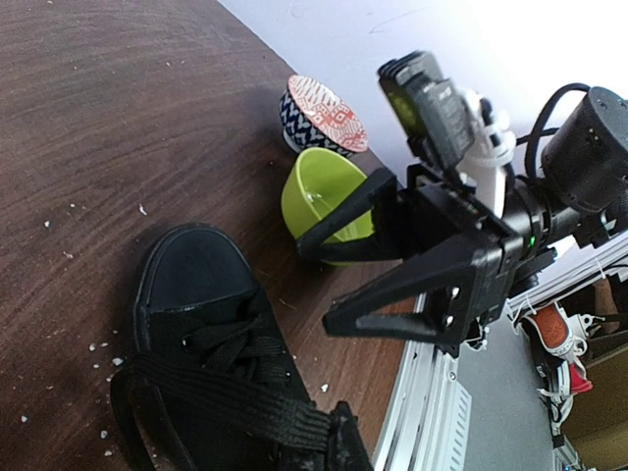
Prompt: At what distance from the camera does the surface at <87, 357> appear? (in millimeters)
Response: 135

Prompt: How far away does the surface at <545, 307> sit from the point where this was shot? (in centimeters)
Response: 57.8

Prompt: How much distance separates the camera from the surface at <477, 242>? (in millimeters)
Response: 141

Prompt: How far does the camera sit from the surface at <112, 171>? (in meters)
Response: 0.195

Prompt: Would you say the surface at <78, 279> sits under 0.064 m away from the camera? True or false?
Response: false

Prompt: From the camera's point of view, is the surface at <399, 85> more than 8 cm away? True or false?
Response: true

